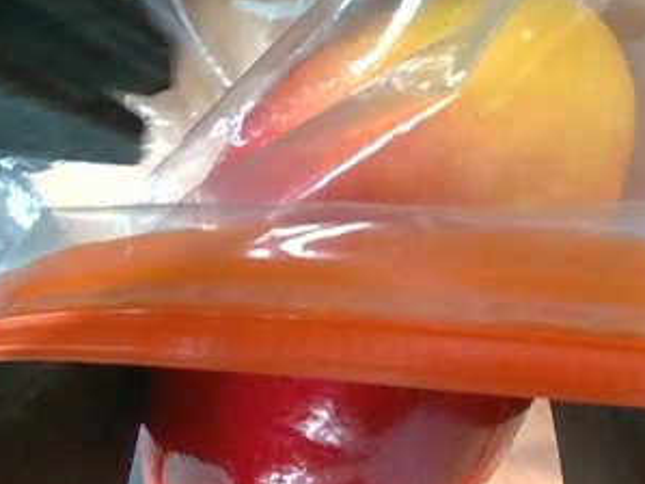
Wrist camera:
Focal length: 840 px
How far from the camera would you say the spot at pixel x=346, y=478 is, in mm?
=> 111 mm.
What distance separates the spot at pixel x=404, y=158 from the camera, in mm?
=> 99 mm.
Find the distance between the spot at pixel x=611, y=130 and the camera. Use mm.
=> 105 mm.
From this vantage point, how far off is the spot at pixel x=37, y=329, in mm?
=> 105 mm.
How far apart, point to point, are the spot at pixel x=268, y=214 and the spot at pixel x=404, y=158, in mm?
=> 19 mm.
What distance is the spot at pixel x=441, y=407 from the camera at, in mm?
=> 110 mm.
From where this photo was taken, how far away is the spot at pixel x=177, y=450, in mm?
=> 123 mm.
